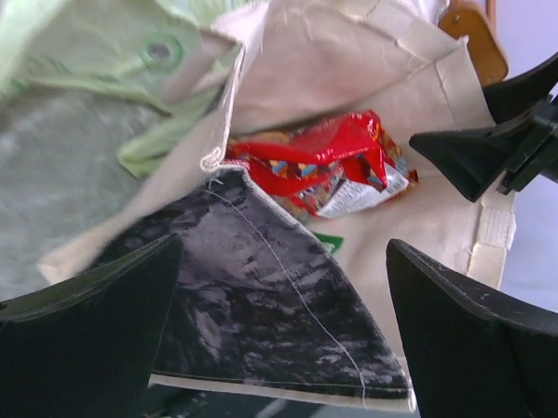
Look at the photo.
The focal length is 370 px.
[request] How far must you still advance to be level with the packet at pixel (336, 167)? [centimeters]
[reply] 15.8 cm
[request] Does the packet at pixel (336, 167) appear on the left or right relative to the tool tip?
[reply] right
